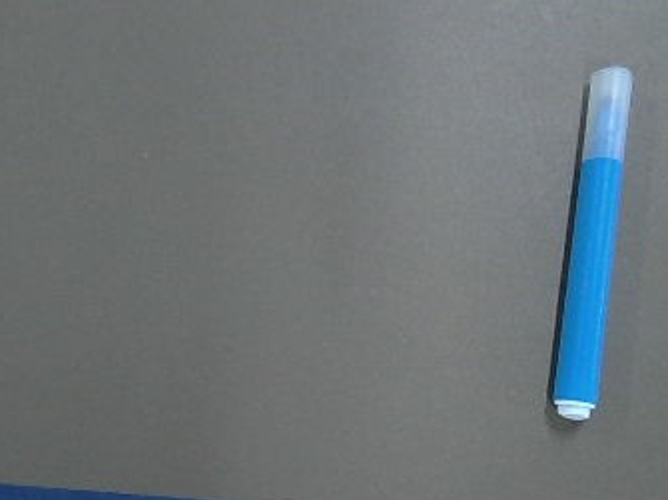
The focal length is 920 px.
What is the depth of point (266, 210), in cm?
35.5
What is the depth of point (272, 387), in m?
0.350
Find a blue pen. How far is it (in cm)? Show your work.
Position in the image: (587, 301)
Opposite edges: (573, 419), (610, 69)
Size in the image = √((610 − 573)² + (419 − 69)²) = 352 px
Physical size ≈ 13.4 cm
Depth = focal length × physical size ÷ size in the image = 920 × 13.4 ÷ 352 = 35.0 cm
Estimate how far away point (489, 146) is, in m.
0.357
